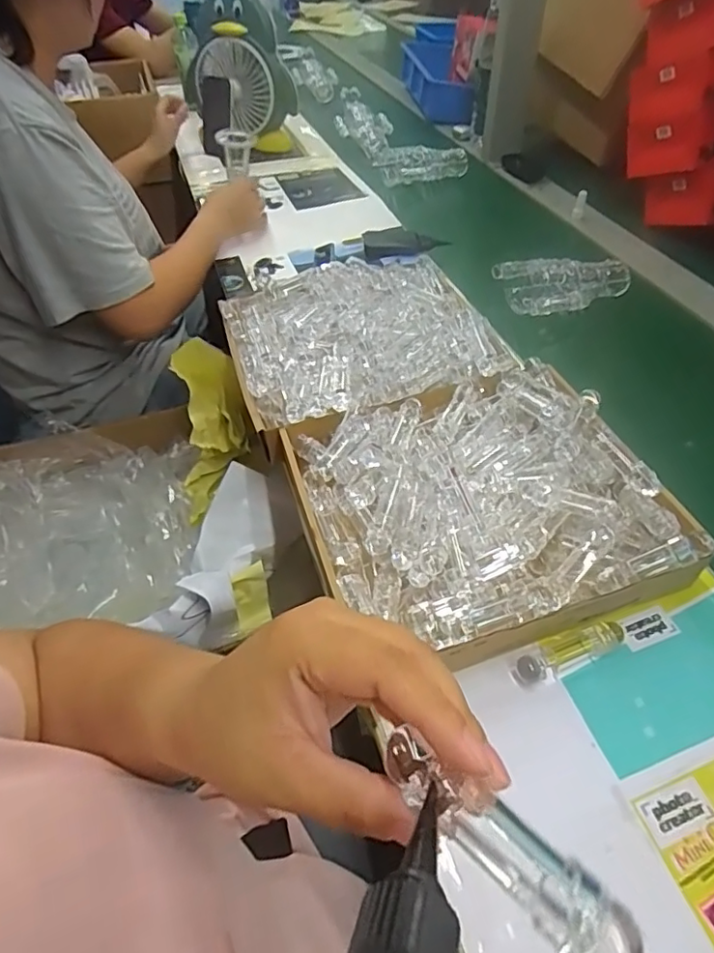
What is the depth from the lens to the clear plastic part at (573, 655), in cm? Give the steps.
Edge pixels: (511, 674), (620, 626)
Real size parallel to the image plane ≈ 9.6 cm
Size in the image = √((620 − 511)² + (674 − 626)²) = 119 px
Focal length ≈ 570 px
Distance from the camera = focal length × real size / size in the image = 570 × 9.6 / 119 = 46.0 cm
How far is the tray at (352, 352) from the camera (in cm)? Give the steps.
Edge pixels: (244, 387), (488, 321)
Real size parallel to the image plane ≈ 30.5 cm
Size in the image = √((488 − 244)² + (387 − 321)²) = 253 px
Distance from the camera = focal length × real size / size in the image = 570 × 30.5 / 253 = 68.7 cm
